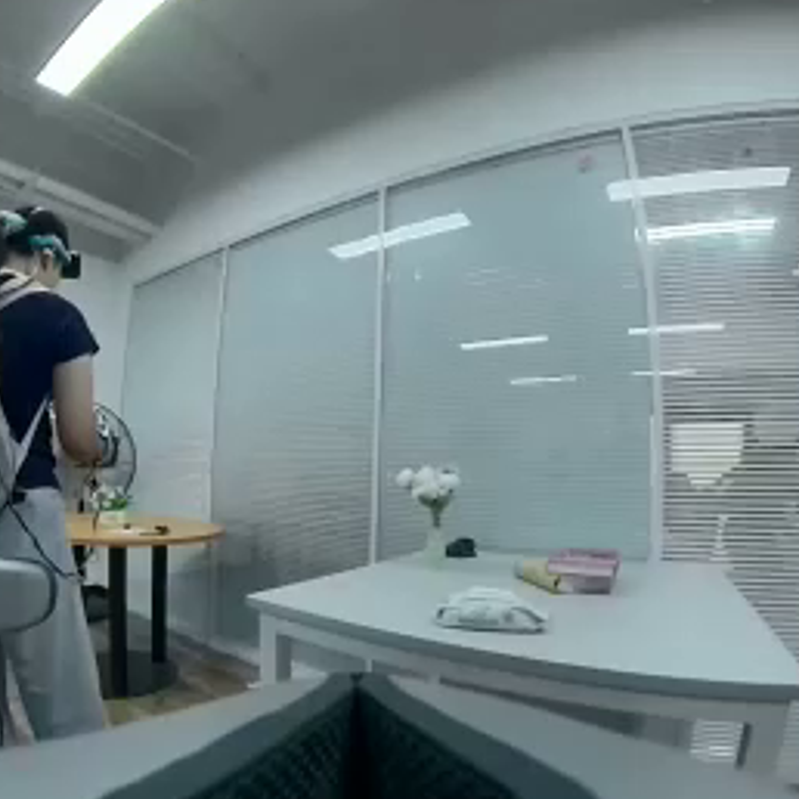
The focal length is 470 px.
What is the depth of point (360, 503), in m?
2.06
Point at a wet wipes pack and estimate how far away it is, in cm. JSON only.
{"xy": [490, 617], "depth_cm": 77.6}
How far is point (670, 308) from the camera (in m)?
1.41
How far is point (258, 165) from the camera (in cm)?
267.3
